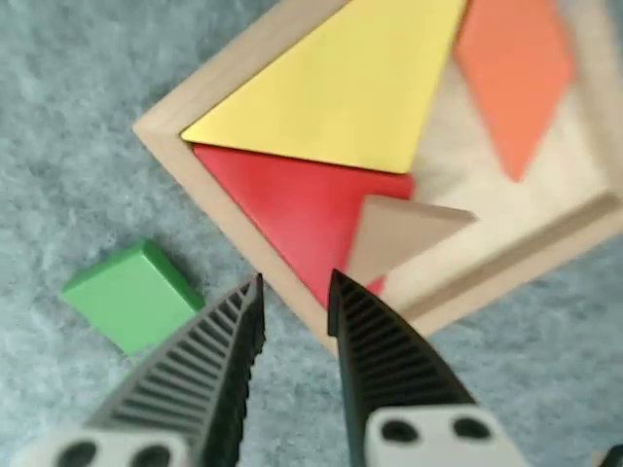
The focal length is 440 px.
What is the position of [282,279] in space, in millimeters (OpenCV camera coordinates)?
(-10, 16, 161)

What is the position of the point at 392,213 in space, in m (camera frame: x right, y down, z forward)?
(0.027, -0.007, 0.141)

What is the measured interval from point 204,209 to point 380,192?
58 millimetres

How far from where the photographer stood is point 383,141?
13.3 cm

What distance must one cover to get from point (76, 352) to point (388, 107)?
0.525 feet

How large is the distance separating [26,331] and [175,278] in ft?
0.240

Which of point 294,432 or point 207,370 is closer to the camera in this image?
point 207,370

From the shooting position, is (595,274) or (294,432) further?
(294,432)

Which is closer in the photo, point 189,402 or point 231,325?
point 189,402

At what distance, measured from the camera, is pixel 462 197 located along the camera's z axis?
15.1cm

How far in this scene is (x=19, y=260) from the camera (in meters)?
0.163

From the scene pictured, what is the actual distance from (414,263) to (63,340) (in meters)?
0.146

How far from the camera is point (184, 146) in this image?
13.5cm

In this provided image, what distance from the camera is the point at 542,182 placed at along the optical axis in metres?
0.149

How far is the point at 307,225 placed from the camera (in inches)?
5.87

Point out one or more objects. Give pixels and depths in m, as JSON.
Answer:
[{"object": "green square", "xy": [130, 297], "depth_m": 0.160}, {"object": "red triangle", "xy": [287, 209], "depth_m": 0.146}]

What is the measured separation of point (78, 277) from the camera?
0.534 feet

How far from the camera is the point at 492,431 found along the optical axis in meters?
0.073
